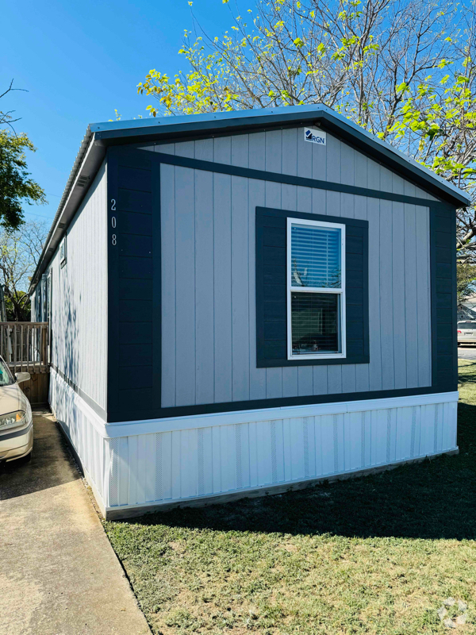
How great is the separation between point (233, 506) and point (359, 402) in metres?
1.92

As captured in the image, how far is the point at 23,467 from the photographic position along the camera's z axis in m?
5.18

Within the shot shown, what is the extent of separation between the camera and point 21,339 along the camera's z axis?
8.67 m

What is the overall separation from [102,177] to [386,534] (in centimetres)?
406

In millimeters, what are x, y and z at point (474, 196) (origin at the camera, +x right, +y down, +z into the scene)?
(5604, -2873, 10320)

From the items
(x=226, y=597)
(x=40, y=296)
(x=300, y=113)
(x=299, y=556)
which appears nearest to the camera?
(x=226, y=597)

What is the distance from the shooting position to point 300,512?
4.05 m

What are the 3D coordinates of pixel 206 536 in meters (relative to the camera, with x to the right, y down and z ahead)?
(-0.25, 1.78, 3.53)

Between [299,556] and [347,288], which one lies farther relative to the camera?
[347,288]

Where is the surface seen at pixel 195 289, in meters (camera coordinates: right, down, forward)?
(-0.41, -0.27, 4.24)

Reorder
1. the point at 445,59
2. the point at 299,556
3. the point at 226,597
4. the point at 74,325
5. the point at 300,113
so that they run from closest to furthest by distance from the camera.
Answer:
the point at 226,597 < the point at 299,556 < the point at 300,113 < the point at 74,325 < the point at 445,59

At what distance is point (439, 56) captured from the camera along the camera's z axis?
10008 mm

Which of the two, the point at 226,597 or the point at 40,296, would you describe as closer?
the point at 226,597

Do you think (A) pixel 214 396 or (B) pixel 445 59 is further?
(B) pixel 445 59

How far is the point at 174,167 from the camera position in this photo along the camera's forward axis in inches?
165

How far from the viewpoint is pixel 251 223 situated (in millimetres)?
4562

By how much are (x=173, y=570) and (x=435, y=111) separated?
9713mm

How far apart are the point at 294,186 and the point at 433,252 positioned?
2.25 meters

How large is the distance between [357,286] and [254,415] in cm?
196

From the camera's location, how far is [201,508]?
161 inches

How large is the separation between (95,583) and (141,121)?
142 inches

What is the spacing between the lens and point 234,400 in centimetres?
439

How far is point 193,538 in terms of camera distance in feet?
11.5
